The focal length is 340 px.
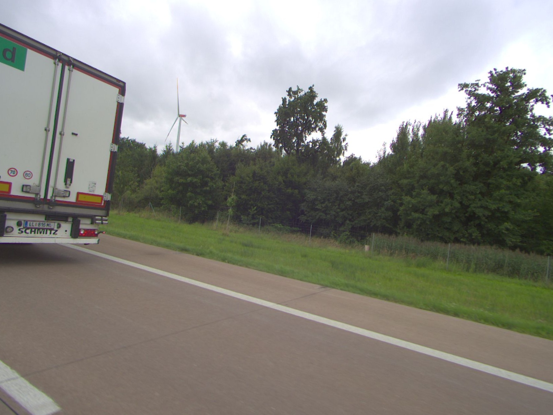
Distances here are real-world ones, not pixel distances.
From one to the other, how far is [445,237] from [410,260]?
9677mm

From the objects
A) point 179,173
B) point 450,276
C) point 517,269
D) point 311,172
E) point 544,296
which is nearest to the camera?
point 544,296

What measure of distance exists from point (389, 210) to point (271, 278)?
30457 mm

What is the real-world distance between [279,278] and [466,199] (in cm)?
2681

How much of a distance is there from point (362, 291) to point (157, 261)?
17.3 feet

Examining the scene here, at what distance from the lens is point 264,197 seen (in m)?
38.2

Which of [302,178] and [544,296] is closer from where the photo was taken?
[544,296]

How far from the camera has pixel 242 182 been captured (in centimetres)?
4041

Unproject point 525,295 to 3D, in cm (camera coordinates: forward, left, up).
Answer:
(1508, -1107, -375)

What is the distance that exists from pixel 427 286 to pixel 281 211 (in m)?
27.7

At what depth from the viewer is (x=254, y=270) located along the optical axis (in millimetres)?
9361

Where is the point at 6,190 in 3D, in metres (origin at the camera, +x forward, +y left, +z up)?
(4.97, 3.93, 0.24)

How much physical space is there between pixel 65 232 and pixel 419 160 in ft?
118

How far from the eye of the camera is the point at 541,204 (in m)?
34.4

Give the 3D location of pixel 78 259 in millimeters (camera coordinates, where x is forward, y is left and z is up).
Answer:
(7590, 4416, -1129)

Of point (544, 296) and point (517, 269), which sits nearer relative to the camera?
point (544, 296)

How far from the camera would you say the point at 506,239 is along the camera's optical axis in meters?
30.3

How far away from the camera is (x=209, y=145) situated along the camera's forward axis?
70.1 meters

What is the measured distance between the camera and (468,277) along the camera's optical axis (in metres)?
19.6

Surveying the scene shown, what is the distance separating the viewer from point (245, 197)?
38.0m

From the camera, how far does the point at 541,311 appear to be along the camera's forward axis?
11659 millimetres

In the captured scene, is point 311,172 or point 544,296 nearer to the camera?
point 544,296

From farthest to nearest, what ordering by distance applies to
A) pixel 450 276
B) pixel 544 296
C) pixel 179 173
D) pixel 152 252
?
pixel 179 173 → pixel 450 276 → pixel 544 296 → pixel 152 252
